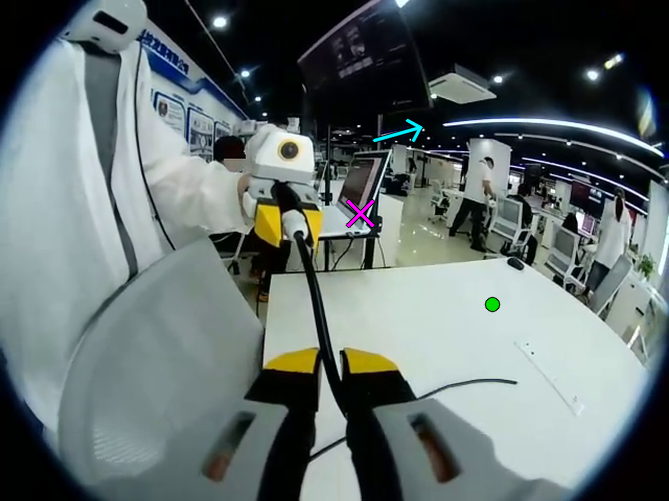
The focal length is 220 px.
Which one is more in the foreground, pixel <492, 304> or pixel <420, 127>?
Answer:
pixel <492, 304>
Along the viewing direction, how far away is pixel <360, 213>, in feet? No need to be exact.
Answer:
2 feet
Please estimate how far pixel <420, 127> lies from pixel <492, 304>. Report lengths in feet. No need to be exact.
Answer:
19 feet
